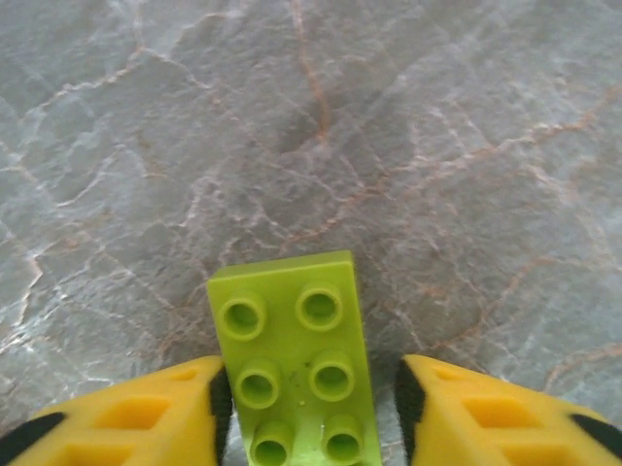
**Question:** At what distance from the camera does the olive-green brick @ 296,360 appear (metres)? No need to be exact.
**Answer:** 0.08 metres

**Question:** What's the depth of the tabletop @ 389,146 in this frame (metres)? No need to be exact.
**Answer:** 0.08 metres

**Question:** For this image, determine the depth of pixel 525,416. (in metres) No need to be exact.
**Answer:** 0.07 metres

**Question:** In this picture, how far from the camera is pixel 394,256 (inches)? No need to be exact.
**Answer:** 3 inches

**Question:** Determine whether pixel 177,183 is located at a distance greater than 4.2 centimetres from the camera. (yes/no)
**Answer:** yes

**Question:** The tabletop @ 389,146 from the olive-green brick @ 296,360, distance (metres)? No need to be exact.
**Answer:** 0.05 metres

